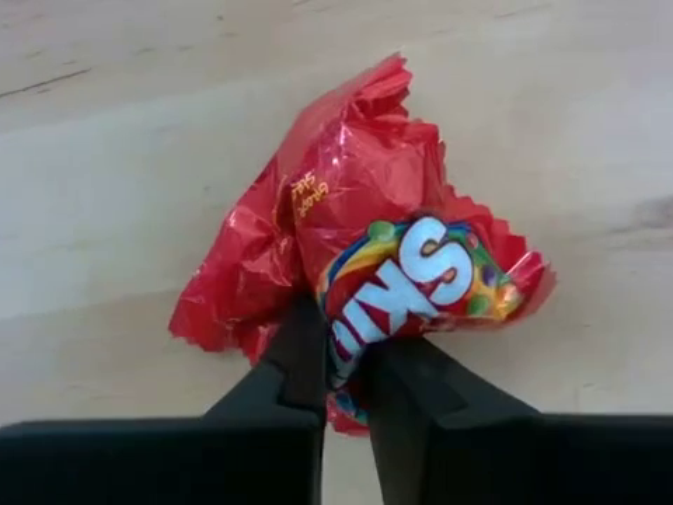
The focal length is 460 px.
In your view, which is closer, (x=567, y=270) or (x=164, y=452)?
(x=164, y=452)

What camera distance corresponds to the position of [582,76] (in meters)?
0.075

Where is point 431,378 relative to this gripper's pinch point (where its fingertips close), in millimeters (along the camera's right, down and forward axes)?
(9, 1, -40)

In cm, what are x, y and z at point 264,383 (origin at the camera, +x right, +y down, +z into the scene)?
(-1.1, 1.9, 6.7)

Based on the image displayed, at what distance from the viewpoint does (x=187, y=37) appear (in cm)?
7.3

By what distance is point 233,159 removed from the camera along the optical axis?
79 millimetres

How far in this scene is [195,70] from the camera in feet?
0.245

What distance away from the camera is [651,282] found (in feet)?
0.281

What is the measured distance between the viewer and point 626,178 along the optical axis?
0.262ft

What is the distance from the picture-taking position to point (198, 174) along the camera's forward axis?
0.080 metres

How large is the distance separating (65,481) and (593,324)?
3.42 inches

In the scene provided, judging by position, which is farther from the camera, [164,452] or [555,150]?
[555,150]

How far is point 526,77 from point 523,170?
15 mm

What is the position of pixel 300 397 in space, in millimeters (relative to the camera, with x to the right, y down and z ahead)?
(-5, 20, 64)

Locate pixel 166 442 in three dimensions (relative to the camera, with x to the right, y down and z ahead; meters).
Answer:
(-0.013, 0.015, 0.034)

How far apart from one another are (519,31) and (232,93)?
0.153ft

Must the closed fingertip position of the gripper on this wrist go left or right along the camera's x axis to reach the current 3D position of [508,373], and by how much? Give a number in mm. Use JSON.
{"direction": "right", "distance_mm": 28}

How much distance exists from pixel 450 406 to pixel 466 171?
0.038 metres

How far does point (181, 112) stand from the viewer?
0.077 m

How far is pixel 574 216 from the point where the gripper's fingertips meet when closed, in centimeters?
5.2

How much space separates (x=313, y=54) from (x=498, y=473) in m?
0.064

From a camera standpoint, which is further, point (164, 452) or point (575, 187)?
point (575, 187)

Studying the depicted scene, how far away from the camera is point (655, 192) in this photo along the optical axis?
8.1cm
